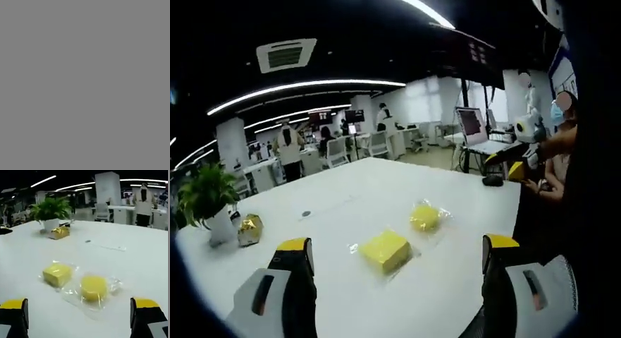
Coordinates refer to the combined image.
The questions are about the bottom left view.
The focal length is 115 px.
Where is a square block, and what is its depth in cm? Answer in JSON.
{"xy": [57, 274], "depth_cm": 38.4}
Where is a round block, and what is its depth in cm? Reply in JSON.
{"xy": [93, 286], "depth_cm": 31.2}
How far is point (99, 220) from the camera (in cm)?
371.4
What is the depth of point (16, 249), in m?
0.775
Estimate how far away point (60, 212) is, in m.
0.985
